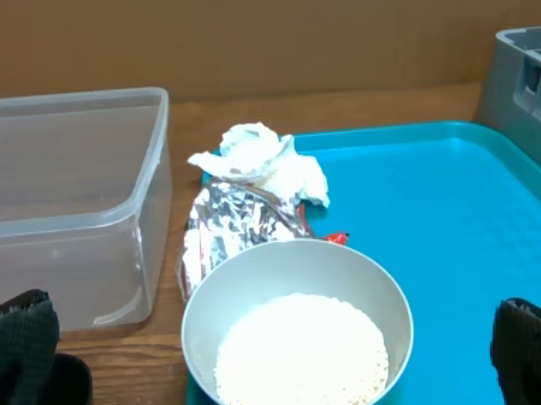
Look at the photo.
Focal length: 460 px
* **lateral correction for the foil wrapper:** left
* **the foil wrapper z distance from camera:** 0.33 metres
